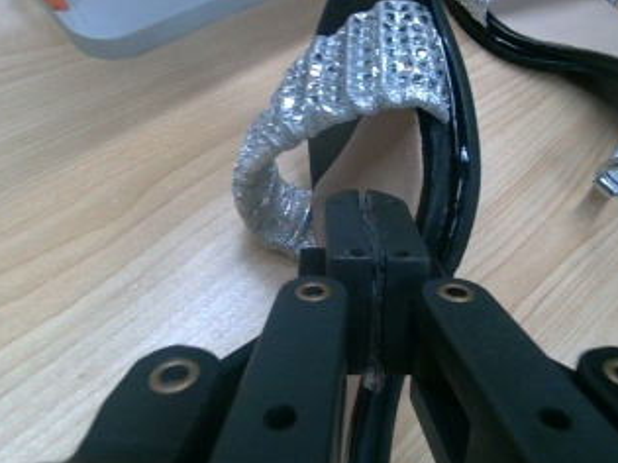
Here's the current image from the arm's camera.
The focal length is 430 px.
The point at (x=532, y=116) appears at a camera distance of 22.2 cm.
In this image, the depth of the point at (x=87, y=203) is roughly 18.2 cm.
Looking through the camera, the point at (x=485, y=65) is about 23.6 cm away.
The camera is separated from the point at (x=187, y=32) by 22.7 cm.
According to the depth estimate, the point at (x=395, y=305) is 8.2 cm from the camera.
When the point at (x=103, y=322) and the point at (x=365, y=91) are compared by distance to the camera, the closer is the point at (x=365, y=91).
